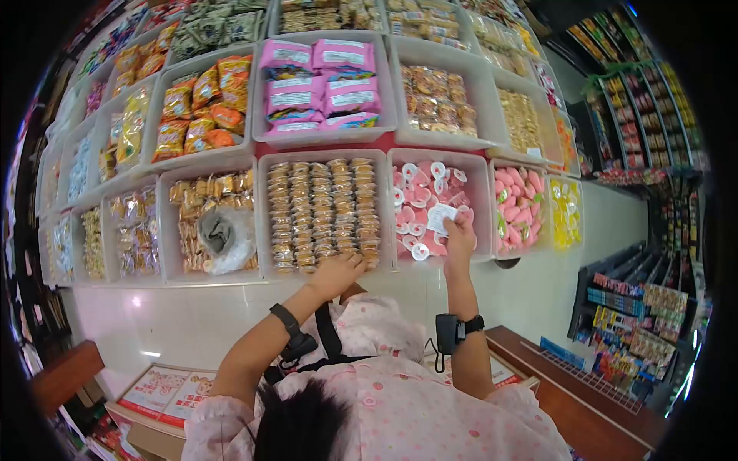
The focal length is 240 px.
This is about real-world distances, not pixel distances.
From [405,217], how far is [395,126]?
0.256 m

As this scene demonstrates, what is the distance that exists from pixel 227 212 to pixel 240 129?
0.201m

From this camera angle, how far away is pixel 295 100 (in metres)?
0.428

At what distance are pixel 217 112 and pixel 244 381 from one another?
0.542m

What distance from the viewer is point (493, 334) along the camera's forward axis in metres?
1.392

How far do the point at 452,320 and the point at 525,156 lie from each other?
0.596 m

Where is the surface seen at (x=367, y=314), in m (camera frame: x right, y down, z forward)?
(0.016, 0.147, 0.488)

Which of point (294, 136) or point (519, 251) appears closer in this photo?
point (294, 136)

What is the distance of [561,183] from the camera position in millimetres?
667

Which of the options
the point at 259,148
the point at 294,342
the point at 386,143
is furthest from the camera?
the point at 386,143

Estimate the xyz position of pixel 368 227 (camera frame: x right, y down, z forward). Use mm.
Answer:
(20, -44, 569)

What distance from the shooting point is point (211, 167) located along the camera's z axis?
0.515 metres

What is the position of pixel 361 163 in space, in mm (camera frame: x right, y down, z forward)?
(4, -197, 547)

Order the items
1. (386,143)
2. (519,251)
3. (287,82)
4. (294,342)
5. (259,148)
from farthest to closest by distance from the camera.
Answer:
(519,251) > (386,143) > (259,148) > (287,82) > (294,342)

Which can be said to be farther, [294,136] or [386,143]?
[386,143]

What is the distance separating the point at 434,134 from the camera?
539mm

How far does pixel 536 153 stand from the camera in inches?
22.38

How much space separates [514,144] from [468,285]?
20.65 inches

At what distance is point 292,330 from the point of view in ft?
1.251

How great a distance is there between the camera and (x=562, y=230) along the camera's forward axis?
64.6 centimetres

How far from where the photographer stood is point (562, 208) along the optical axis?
65.3cm

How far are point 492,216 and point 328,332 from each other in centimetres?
51.9

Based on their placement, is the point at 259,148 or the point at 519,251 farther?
the point at 519,251
